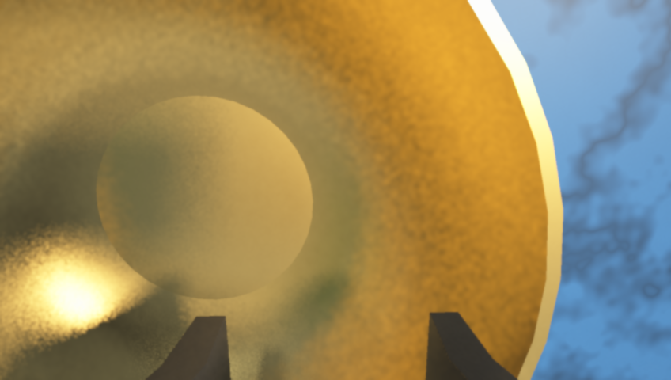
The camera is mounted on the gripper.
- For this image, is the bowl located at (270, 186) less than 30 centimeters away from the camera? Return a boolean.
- True
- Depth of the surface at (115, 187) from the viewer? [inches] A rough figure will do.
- Around 6 inches
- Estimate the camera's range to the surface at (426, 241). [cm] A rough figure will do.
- Around 13 centimeters
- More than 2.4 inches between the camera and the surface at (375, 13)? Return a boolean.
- True
